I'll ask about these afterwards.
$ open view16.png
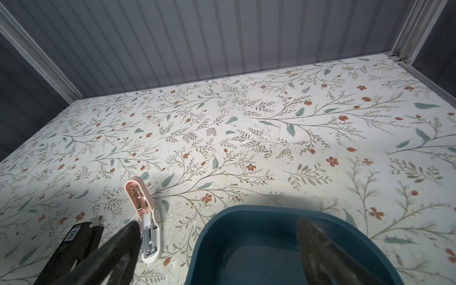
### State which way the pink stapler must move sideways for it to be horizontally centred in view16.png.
Right

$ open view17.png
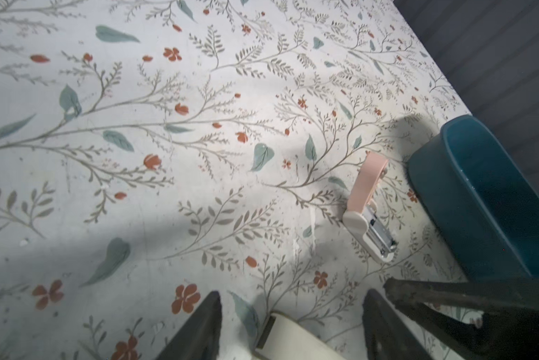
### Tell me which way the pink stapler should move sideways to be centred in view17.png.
Left

